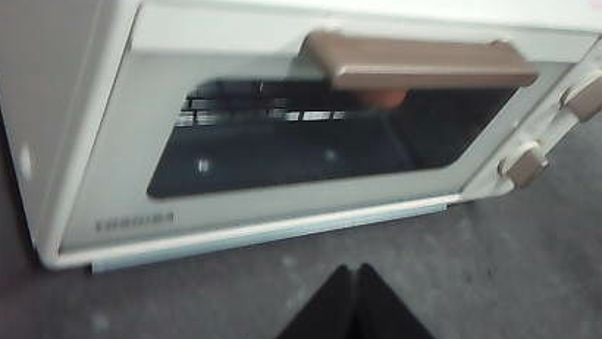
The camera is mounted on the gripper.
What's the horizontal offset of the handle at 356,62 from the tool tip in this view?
0.1 cm left.
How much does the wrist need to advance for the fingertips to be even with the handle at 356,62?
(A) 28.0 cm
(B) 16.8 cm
B
